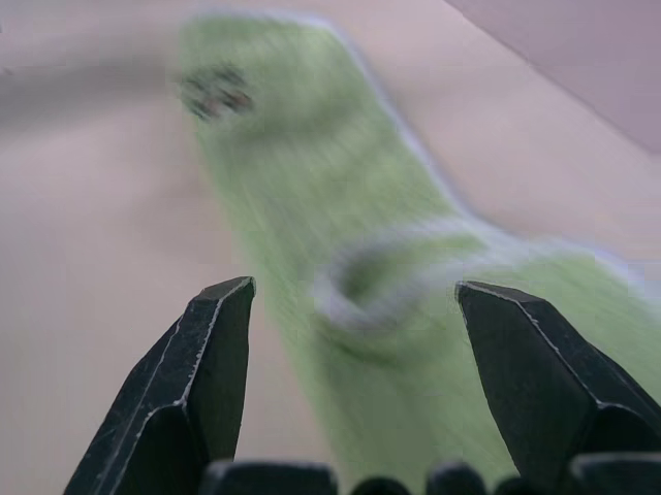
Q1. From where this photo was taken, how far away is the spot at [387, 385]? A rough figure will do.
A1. 135 millimeters.

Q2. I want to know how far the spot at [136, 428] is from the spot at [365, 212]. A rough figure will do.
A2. 143 millimeters.

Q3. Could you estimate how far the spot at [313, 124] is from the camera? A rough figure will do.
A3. 216 millimeters.

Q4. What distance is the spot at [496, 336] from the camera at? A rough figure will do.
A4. 85 millimeters.

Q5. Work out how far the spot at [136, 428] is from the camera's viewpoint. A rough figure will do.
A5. 56 millimeters.

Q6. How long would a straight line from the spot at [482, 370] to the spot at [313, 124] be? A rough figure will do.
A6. 160 millimeters.

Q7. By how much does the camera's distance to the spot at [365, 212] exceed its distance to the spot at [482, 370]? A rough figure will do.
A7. 94 millimeters.

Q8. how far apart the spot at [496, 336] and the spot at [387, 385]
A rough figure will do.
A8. 59 millimeters.

